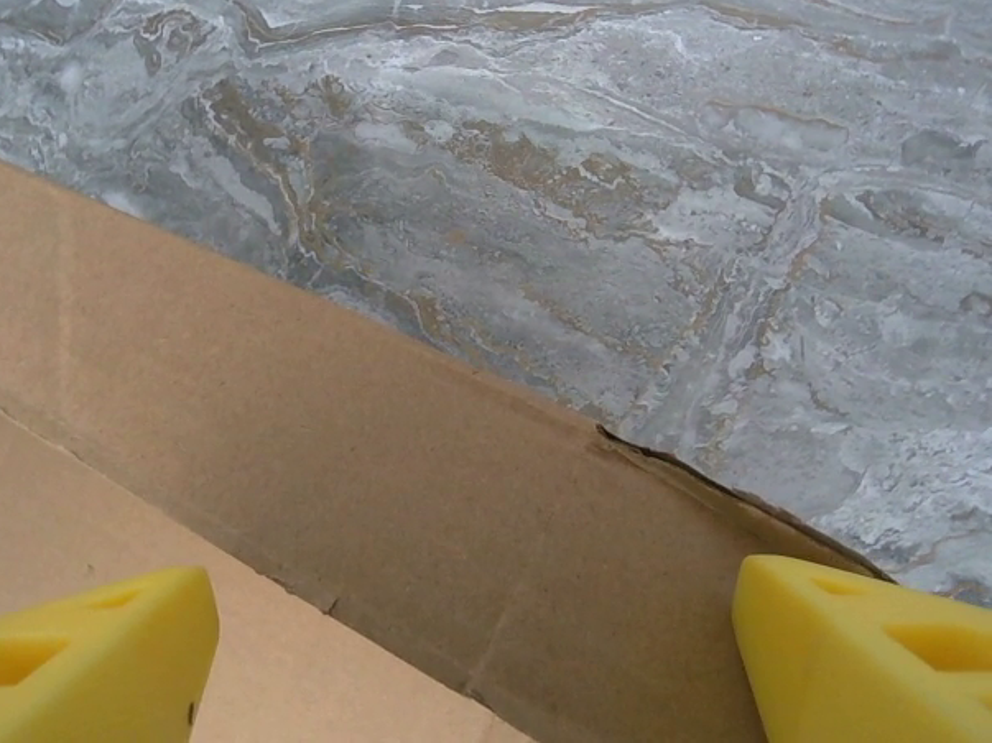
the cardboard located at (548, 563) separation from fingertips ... 1.7 cm
